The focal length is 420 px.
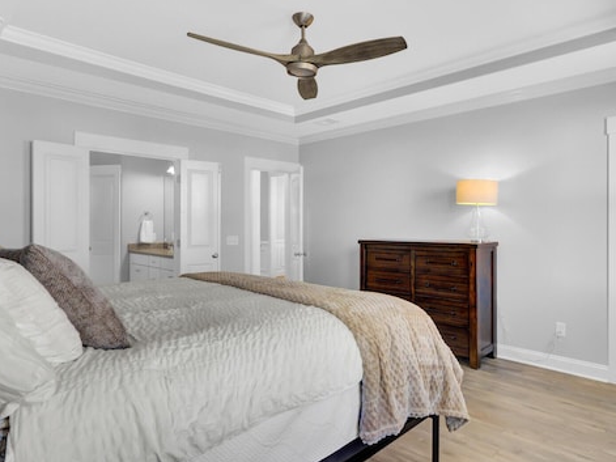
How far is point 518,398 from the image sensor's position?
2.94 m

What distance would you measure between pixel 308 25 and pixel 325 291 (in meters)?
1.76

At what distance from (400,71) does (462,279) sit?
194 centimetres

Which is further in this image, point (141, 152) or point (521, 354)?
point (141, 152)

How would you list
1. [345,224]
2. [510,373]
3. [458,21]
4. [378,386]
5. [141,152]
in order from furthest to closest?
[345,224], [141,152], [510,373], [458,21], [378,386]

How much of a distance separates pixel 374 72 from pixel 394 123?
3.59 ft

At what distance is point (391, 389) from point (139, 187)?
570cm

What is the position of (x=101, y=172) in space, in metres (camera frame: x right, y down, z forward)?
(-2.88, -0.83, 6.19)

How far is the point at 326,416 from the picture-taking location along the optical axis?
1.67m

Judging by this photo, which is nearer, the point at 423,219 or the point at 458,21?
the point at 458,21

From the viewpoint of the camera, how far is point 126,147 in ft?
14.3

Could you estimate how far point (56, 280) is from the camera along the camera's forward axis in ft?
5.01

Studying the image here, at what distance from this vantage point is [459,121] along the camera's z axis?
4.15 metres

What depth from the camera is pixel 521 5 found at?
8.36ft

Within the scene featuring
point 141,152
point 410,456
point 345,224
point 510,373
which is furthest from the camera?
point 345,224

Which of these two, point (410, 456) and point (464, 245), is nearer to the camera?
point (410, 456)

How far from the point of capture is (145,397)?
4.03 ft

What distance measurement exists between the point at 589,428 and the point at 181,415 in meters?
2.50

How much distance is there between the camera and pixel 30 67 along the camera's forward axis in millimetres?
3433

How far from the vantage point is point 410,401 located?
1886 mm

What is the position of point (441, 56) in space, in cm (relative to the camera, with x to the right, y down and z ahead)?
(110, -143, 336)

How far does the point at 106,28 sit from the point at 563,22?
3.16m

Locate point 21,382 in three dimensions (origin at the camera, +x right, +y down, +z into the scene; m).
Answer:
(-0.67, 0.36, 1.07)
